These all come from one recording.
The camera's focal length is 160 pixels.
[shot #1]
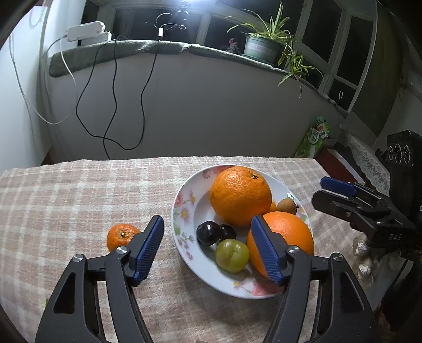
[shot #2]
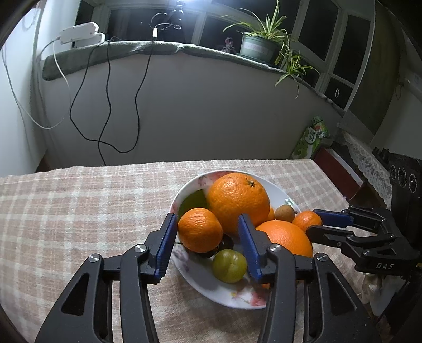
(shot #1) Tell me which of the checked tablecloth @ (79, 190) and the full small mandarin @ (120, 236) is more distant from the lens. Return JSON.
{"estimate": "checked tablecloth"}

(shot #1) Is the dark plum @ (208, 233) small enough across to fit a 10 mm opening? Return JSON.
{"estimate": false}

